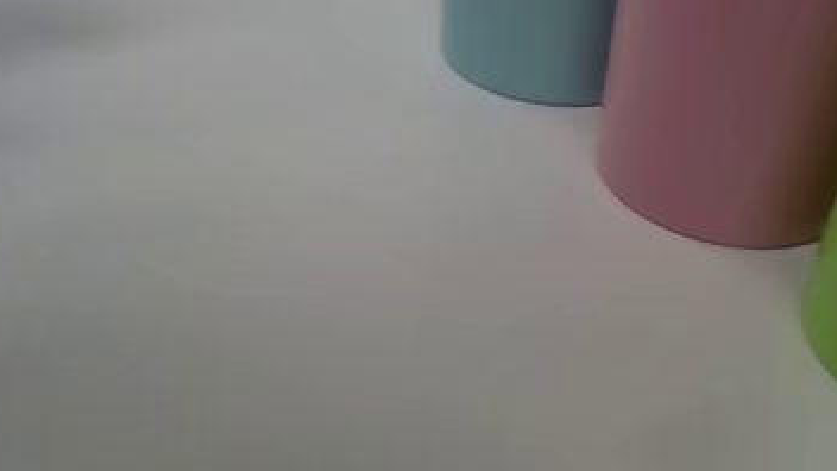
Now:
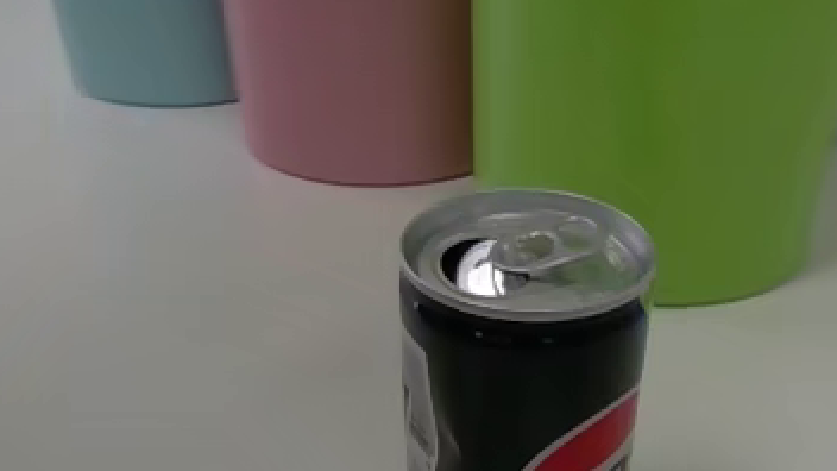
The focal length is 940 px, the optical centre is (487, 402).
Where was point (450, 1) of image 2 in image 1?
[835, 102]
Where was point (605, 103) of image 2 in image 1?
out of view
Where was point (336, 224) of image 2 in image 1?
[674, 280]
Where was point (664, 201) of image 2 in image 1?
out of view
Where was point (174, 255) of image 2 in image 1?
[533, 285]
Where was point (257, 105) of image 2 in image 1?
[622, 143]
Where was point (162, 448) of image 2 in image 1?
out of view
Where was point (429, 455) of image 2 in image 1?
out of view
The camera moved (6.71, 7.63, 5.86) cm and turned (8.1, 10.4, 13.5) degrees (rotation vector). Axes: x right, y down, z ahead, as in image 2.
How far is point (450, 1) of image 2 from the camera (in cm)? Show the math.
In image 1: (835, 102)
Lens distortion: small
With the camera's turn undone = (835, 102) rotated by (-8.1, -10.4, -13.5) degrees = (586, 204)
Parallax in y = 204 - 1 = 203 px
Pixels from centre = 204 - 402 = -198 px
Depth = (focal length × move down - pixels from centre × move ahead) / parallax = (940 × 7.63 - (-198) × 5.86) / 203 = (7172.2 - (-1160.28)) / 203 = 8332.48 / 203 = 41.0 cm
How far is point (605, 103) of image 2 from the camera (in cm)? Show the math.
In image 1: out of view, so can't triangulate
Depth by eye ≈ 32.8 cm
